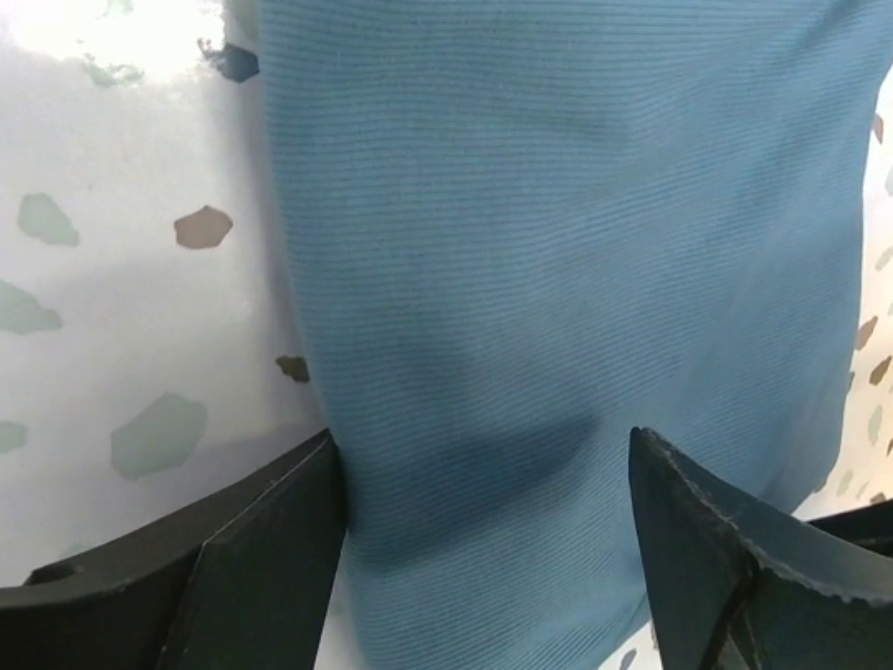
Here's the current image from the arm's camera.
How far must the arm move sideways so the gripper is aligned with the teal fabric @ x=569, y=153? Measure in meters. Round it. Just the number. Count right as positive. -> 0.02
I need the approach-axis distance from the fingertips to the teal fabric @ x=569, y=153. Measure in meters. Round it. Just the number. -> 0.04
